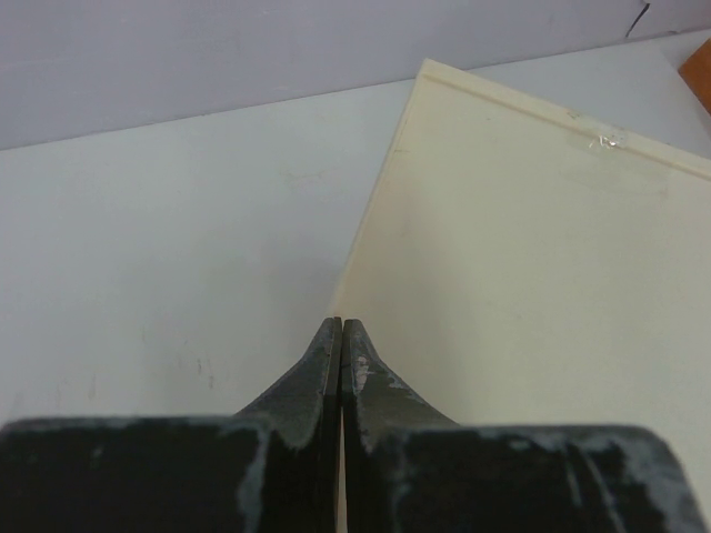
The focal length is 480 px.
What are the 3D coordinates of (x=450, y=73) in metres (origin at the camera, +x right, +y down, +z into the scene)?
(0.040, -0.081, 0.203)

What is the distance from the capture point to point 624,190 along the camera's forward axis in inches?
7.55

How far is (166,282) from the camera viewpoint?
1.288 ft

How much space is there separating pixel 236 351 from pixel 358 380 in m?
0.305

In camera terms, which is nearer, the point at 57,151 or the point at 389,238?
the point at 389,238

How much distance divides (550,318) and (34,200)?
0.422m

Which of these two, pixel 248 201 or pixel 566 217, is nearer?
pixel 566 217

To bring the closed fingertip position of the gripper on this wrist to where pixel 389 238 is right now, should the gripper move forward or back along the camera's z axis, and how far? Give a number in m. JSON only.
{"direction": "forward", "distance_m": 0.023}

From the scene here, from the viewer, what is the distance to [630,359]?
6.50 inches

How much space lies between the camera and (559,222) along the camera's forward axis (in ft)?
0.599

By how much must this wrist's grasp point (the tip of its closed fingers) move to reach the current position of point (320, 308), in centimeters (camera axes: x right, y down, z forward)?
(-2.5, 1.6, 25.2)

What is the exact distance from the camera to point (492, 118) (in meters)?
0.198

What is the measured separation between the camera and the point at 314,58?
44.2 cm

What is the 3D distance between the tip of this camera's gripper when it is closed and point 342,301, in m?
0.015

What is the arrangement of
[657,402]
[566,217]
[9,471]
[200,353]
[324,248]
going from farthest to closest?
[324,248]
[200,353]
[566,217]
[657,402]
[9,471]

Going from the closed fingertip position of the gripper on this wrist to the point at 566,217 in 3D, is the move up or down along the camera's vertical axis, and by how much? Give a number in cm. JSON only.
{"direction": "up", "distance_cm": 3.8}

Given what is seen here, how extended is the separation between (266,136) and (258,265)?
0.133m

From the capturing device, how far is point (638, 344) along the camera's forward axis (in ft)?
0.550

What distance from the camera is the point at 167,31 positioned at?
371 millimetres

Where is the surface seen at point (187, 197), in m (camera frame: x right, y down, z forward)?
(-0.149, -0.062, 0.423)

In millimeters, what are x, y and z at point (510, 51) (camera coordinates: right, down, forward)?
(168, -233, 521)

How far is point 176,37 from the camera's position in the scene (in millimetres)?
377

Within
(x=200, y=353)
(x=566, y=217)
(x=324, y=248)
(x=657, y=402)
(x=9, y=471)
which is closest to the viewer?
(x=9, y=471)

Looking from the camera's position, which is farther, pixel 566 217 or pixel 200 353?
pixel 200 353

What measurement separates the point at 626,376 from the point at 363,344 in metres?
0.102

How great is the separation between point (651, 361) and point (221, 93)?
407mm

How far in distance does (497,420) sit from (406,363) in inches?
1.33
